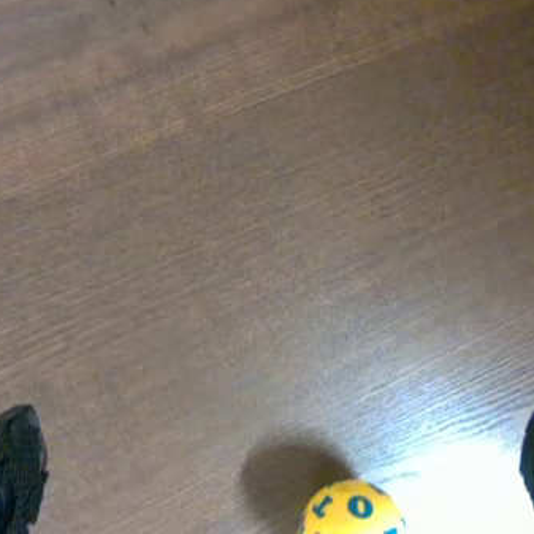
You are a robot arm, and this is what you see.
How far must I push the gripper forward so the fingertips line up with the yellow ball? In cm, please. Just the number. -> 13.7
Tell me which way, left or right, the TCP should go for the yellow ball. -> right
